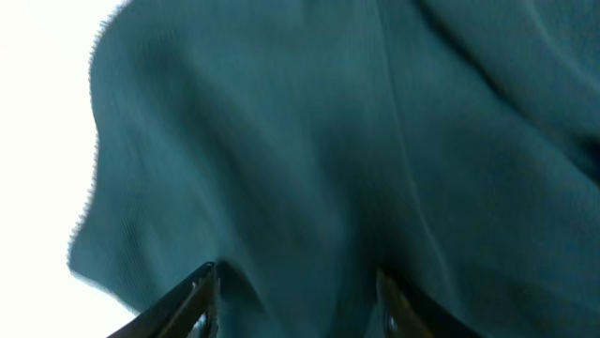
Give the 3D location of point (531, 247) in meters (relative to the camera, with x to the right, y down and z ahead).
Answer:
(0.071, 0.024, 0.093)

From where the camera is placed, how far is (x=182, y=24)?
0.10 metres

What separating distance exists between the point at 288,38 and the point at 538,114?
79 mm

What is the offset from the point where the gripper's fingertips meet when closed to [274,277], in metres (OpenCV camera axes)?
(-0.008, 0.002, 0.005)

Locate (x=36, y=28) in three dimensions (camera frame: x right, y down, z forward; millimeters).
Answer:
(-96, -51, 109)

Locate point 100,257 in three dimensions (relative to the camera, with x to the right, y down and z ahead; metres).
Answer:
(-0.074, 0.033, 0.112)

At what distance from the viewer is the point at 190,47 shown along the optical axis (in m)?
0.10

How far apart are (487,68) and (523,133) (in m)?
0.02

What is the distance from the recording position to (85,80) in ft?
0.36

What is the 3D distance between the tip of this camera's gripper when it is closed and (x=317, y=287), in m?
0.009

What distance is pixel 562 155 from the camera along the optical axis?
9.0cm

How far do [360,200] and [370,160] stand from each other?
0.043ft

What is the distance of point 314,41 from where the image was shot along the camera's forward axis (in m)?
0.10

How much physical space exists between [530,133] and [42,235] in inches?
6.91

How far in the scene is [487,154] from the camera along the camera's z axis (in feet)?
0.30

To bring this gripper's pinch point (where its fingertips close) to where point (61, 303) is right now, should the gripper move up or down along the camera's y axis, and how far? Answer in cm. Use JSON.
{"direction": "down", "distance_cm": 2.0}

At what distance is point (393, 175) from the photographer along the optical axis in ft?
0.31

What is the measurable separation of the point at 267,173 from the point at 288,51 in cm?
3.9

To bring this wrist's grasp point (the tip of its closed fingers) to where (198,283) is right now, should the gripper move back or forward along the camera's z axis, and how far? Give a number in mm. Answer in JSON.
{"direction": "back", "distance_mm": 17}

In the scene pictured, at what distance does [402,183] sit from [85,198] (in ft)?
0.38

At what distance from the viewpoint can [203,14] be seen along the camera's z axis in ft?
0.32

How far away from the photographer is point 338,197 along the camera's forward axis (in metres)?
0.10
